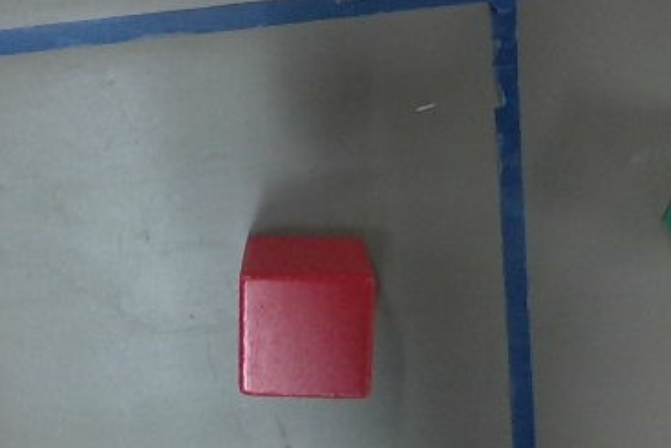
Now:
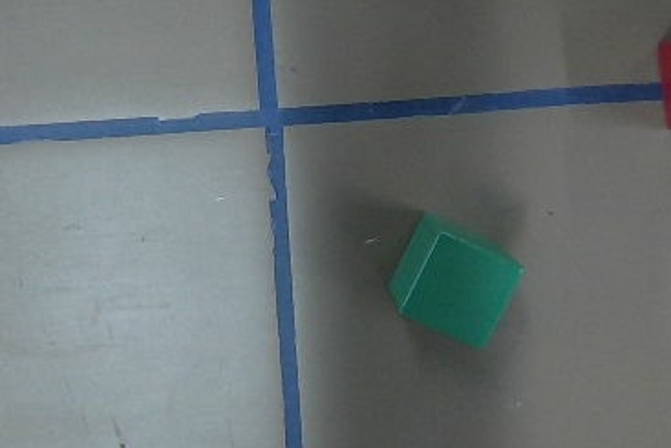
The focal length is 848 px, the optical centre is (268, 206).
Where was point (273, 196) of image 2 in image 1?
[501, 101]
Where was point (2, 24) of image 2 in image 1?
out of view
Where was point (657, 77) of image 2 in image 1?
out of view
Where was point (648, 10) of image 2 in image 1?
out of view
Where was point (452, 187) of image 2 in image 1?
out of view
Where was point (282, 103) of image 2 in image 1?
out of view
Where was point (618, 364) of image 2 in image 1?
out of view
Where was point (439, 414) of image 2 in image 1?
out of view
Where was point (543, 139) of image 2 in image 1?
out of view
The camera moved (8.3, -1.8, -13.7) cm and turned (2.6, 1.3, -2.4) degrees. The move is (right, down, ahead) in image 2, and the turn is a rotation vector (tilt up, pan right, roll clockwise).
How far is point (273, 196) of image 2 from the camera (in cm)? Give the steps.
In image 1: (501, 101)
Lens distortion: small
With the camera's turn undone = (501, 101) rotated by (-2.6, -1.3, 2.4) degrees = (483, 150)
Shift in x = 483 − 273 = 210 px
Pixels from centre = 483 − 268 = 215 px
Depth = (focal length × move right − pixels from centre × move ahead) ÷ shift = (848 × 8.3 − 215 × (-13.7)) ÷ 210 = (7038.4 − (-2945.5)) ÷ 210 = 9983.9 ÷ 210 = 47.5 cm
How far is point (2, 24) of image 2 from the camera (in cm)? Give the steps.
In image 1: out of view, so can't triangulate
Depth ≈ 46.1 cm
